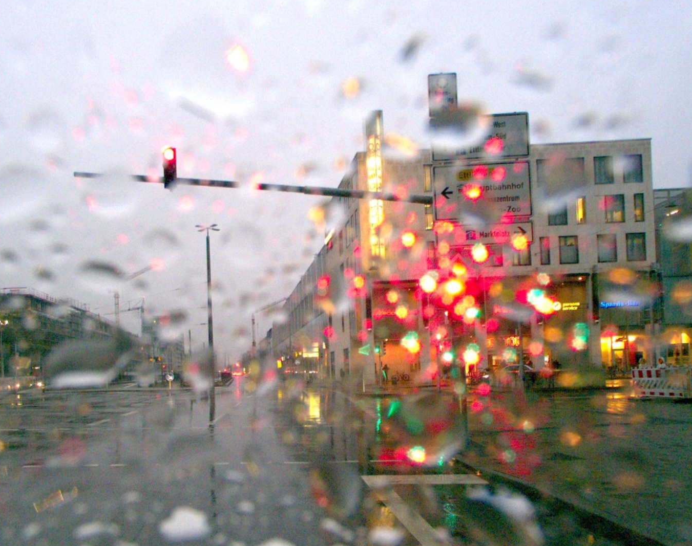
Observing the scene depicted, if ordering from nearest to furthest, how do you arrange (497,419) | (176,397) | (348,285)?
(497,419) → (176,397) → (348,285)

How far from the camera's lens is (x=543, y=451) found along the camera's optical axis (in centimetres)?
844

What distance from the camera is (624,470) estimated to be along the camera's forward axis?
6.84 meters

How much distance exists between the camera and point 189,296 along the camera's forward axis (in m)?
38.1

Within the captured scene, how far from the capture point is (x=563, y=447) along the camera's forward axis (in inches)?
348

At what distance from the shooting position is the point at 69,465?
6.80 metres

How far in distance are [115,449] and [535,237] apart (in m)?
9.61

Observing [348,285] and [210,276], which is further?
[348,285]

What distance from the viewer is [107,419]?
13.6 m

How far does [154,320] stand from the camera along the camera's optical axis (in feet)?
122

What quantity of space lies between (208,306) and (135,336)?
362 inches

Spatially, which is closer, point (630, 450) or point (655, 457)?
point (655, 457)

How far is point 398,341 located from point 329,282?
13439 millimetres

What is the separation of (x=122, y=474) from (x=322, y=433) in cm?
5025

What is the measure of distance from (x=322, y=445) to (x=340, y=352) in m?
10.6

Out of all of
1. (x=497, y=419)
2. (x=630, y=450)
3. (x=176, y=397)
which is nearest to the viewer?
(x=630, y=450)

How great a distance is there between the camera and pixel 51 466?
22.1 ft

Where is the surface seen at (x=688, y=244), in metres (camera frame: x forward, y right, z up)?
(55.38, 31.79, 2.01)

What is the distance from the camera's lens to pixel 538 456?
26.5ft

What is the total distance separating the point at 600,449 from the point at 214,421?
30.7 feet

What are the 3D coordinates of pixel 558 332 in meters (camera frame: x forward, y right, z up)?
(52.02, 19.89, -6.01)

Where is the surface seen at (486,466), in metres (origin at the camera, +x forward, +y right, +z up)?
(7.31, 2.00, -2.78)

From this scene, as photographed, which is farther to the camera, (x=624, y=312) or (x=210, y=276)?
(x=624, y=312)
